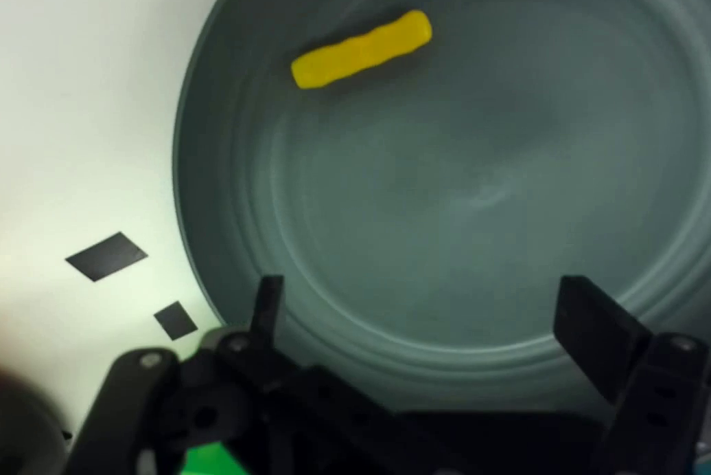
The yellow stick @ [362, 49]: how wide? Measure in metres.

I'd estimate 0.012 m.

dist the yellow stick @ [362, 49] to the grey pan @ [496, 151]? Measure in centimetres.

Just about 7.3 cm.

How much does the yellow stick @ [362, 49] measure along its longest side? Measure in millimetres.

54 mm end to end.

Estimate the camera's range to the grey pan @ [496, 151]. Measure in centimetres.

I'd say 21.5 cm.

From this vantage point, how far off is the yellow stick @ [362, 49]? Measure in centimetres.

Around 18.9 cm.

